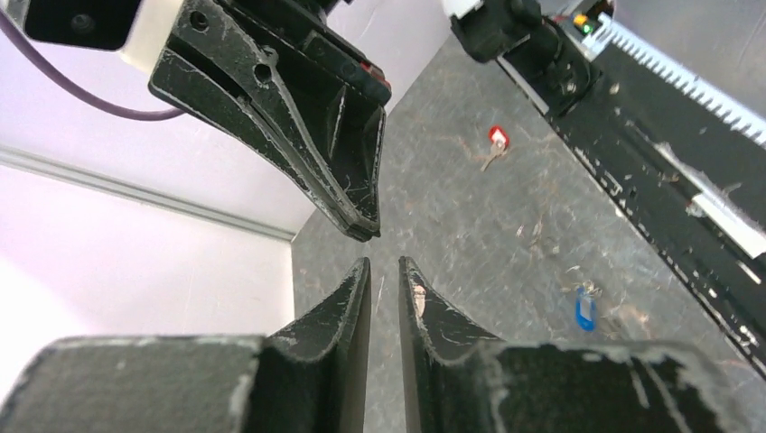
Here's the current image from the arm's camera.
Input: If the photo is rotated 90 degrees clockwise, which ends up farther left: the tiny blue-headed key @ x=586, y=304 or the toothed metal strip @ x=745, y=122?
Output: The tiny blue-headed key.
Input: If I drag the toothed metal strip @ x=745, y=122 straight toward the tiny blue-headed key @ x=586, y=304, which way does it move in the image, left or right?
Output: Left.
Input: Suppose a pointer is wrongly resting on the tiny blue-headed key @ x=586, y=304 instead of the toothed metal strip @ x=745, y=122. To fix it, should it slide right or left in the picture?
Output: Right.
